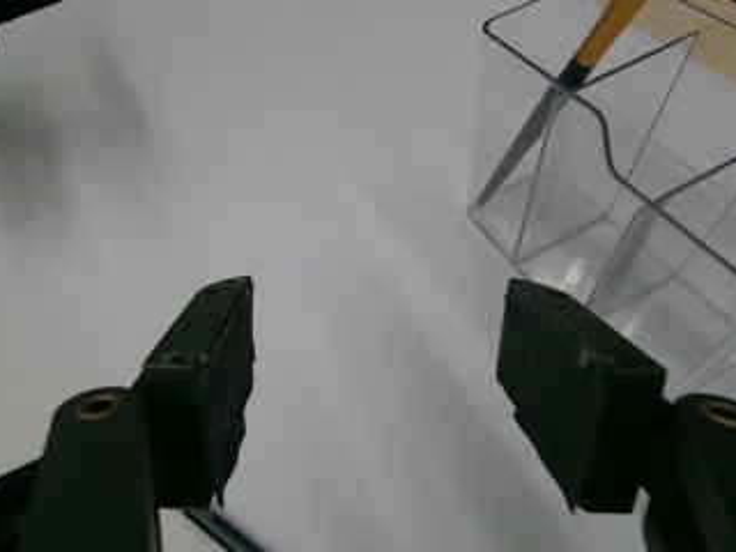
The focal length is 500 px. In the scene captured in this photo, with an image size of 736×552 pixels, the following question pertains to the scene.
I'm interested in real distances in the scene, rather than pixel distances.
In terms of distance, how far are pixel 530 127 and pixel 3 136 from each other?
0.37 m

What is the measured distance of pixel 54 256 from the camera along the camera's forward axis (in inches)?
11.06

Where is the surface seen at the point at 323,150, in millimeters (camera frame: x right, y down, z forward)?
(-28, -77, 305)

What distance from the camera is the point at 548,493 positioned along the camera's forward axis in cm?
18.9

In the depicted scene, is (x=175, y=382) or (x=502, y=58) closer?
(x=175, y=382)

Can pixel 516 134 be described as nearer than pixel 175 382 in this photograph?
No

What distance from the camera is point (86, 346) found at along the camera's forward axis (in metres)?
0.24

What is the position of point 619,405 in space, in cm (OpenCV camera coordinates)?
(3.4, 1.8, 7.1)

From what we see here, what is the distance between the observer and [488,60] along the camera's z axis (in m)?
0.19

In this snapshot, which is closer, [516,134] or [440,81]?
[516,134]

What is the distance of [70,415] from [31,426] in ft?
0.68

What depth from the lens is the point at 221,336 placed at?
7.7 centimetres

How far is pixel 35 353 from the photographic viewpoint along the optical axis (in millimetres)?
245

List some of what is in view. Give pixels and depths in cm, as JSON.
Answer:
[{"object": "organizer", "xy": [649, 219], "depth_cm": 15.4}]

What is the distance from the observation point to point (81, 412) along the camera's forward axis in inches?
2.50

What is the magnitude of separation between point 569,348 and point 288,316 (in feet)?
0.58

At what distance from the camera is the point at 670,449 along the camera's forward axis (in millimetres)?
68

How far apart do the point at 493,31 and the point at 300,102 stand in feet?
0.58
